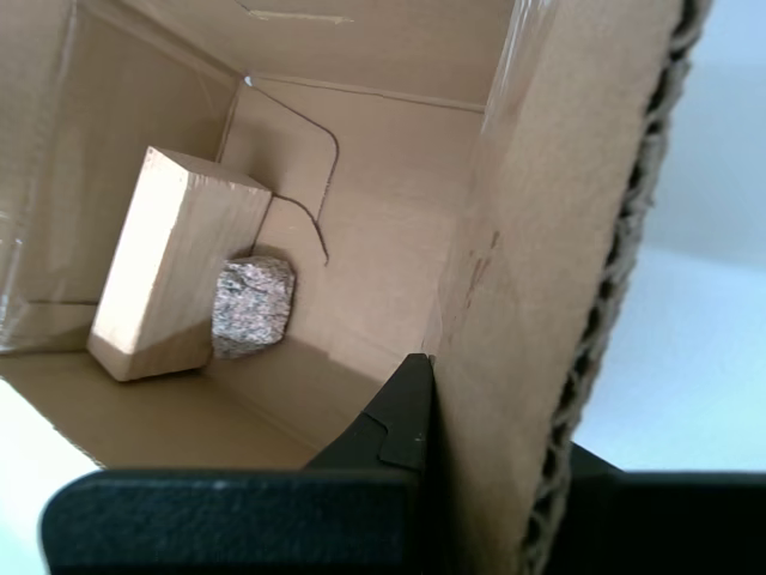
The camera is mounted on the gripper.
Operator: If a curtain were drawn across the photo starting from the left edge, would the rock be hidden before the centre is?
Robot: yes
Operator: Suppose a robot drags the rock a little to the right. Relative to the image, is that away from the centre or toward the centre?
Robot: toward the centre
